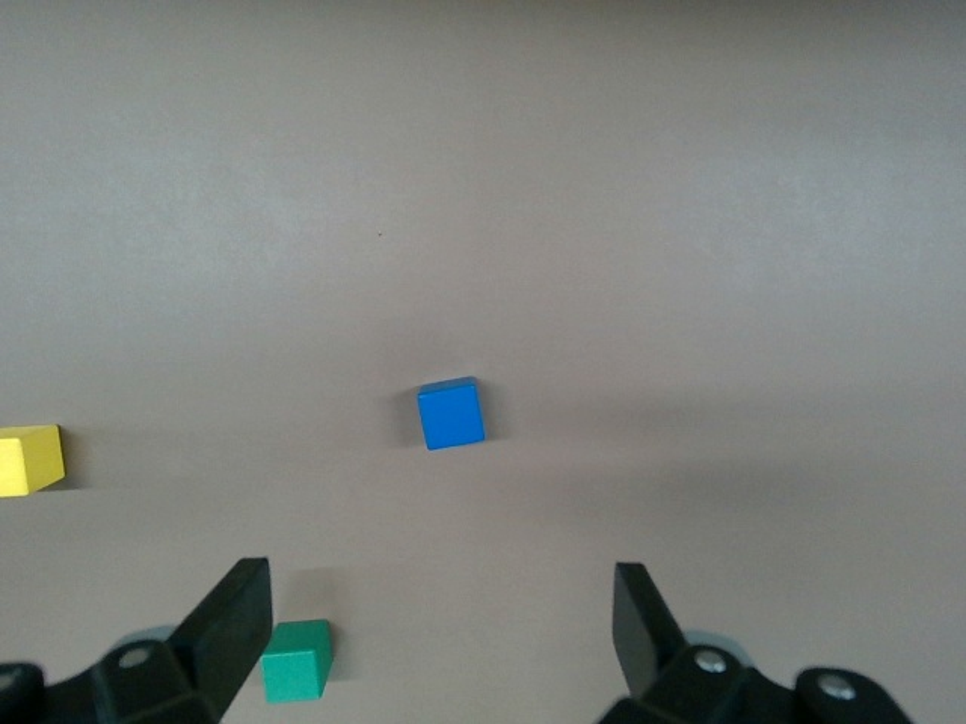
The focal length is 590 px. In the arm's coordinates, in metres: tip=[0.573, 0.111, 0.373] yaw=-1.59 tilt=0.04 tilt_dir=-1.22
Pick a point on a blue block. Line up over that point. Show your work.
Blue block: at (450, 414)
Spot straight below the gripper: (455, 396)
Gap right in the image ≈ -0.005 m
Gap up in the image ≈ -0.015 m
Image right, in the arm's axes = (cos(yaw), sin(yaw)) = (cos(-1.59), sin(-1.59)) = (-0.019, -1.000)
Image up, in the arm's axes = (-sin(yaw), cos(yaw)) = (1.000, -0.019)
Move = gap right · image right + gap up · image up = -0.005 · (-0.019, -1.000) + (-0.015) · (1.000, -0.019) = (-0.015, 0.005) m
New position = tip + move = (0.573, 0.111) + (-0.015, 0.005) = (0.558, 0.116) m
Distance to move = √((-0.015)² + 0.005²) = 0.016 m
Lined up before the move (within 0.02 m)? 0.016 < 0.02, so yes
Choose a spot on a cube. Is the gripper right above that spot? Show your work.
Cube: at (296, 659)
Spot straight below the gripper: (455, 396)
Gap right in the image ≈ -0.146 m
Gap up in the image ≈ -0.238 m
Image right, in the arm's axes = (cos(yaw), sin(yaw)) = (cos(-1.59), sin(-1.59)) = (-0.019, -1.000)
Image up, in the arm's axes = (-sin(yaw), cos(yaw)) = (1.000, -0.019)
Move = gap right · image right + gap up · image up = -0.146 · (-0.019, -1.000) + (-0.238) · (1.000, -0.019) = (-0.235, 0.151) m
New position = tip + move = (0.573, 0.111) + (-0.235, 0.151) = (0.338, 0.262) m
Distance to move = √((-0.235)² + 0.151²) = 0.279 m
Lined up (within 0.02 m)? 0.279 ≥ 0.02, so no
